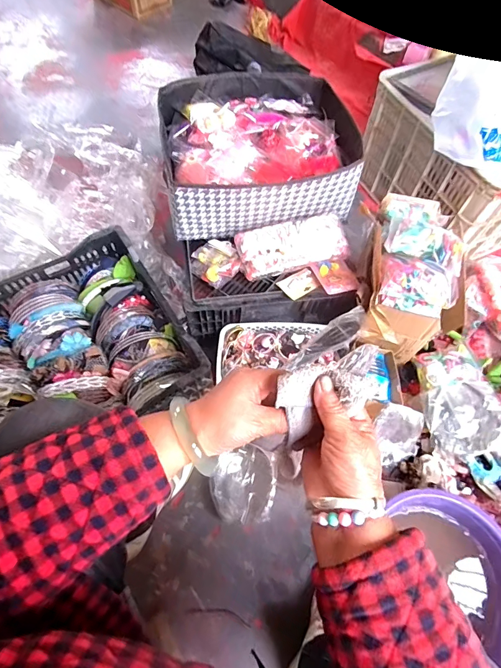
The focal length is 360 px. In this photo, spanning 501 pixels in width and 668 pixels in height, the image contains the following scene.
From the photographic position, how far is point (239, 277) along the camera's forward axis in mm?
797

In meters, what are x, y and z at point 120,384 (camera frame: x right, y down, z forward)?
(-0.254, 0.098, 0.710)

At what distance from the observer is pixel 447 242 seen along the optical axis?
26.59 inches

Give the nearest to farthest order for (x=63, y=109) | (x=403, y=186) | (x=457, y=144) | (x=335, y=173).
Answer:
(x=335, y=173)
(x=457, y=144)
(x=403, y=186)
(x=63, y=109)

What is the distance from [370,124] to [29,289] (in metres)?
1.05

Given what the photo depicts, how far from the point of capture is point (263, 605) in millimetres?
677

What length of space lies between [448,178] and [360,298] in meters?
0.48

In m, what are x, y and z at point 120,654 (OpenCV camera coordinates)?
(-0.084, 0.207, 0.234)

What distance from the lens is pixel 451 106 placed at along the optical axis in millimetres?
787

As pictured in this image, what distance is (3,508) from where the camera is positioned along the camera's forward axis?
10.11 inches

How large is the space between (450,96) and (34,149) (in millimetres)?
1055

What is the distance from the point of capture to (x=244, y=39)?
127.2 centimetres

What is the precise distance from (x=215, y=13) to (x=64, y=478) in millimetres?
2355

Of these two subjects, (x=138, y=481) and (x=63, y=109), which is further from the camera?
(x=63, y=109)

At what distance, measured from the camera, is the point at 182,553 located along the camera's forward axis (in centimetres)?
71.2

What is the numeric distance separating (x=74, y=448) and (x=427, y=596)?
27.9 cm

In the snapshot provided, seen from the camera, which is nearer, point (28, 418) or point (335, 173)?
point (28, 418)

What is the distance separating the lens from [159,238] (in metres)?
1.09

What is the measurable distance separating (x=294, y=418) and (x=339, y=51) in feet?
5.55

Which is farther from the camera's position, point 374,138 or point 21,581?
point 374,138

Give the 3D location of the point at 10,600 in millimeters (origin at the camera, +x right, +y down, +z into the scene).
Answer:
(-167, 186, 253)

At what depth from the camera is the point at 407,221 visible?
0.73 metres

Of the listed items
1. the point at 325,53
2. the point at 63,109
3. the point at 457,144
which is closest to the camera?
the point at 457,144
